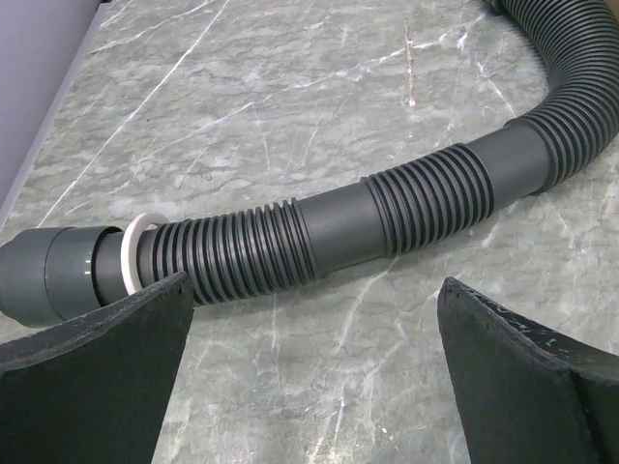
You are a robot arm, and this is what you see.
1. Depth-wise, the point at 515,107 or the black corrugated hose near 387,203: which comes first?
The black corrugated hose near 387,203
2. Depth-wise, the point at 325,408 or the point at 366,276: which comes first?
The point at 325,408
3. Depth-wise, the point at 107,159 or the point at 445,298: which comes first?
The point at 445,298
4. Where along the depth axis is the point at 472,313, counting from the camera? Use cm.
11.1 cm
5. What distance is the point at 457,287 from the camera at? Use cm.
13.0 cm
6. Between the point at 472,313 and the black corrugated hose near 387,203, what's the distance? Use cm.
10.4 cm
